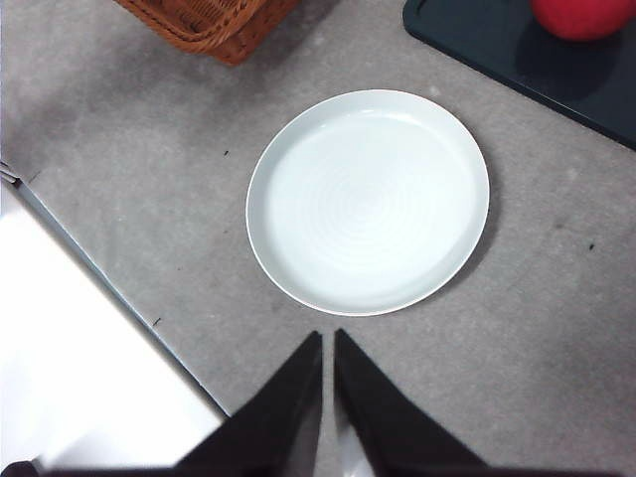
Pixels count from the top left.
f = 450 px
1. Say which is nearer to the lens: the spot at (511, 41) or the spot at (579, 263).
The spot at (579, 263)
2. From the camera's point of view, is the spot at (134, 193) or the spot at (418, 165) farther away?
The spot at (134, 193)
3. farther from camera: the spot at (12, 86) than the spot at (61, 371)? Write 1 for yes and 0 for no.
1
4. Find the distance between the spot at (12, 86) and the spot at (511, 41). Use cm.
About 53.4 centimetres
